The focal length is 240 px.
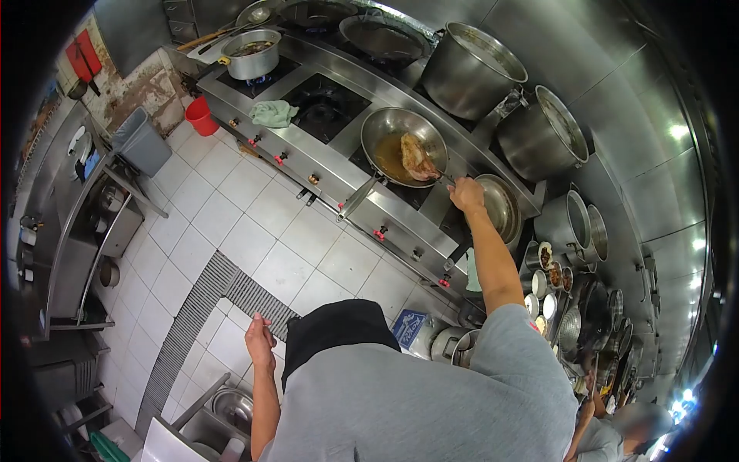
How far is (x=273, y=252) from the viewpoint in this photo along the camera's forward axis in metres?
1.407

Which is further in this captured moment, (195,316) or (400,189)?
(195,316)

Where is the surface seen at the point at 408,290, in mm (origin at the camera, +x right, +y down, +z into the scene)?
(269, 333, 1557)

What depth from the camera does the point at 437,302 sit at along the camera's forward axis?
5.286 ft

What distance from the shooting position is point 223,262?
132.3 centimetres

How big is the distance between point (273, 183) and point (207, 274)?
76.0 centimetres

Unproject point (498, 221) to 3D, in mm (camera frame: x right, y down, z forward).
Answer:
(536, -82, 874)

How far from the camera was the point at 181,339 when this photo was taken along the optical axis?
3.673 feet

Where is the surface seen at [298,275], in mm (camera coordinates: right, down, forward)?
(-441, 215, 1430)

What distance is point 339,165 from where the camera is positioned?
81.4cm

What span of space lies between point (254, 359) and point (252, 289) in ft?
3.402

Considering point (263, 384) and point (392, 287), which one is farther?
point (392, 287)

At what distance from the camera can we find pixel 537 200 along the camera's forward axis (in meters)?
0.860

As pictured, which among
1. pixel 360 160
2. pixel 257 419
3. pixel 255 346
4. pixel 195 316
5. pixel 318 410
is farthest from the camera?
pixel 195 316

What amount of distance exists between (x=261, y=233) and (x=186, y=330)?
88.4cm

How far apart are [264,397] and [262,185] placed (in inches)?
53.94

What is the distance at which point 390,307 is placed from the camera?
1491 millimetres

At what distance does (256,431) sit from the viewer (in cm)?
32.5

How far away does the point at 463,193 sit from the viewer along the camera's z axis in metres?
0.565

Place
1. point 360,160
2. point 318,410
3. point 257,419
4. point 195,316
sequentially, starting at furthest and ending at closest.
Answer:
point 195,316 > point 360,160 > point 257,419 > point 318,410

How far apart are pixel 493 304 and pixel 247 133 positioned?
1126 mm

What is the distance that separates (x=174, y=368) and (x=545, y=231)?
2.377 metres
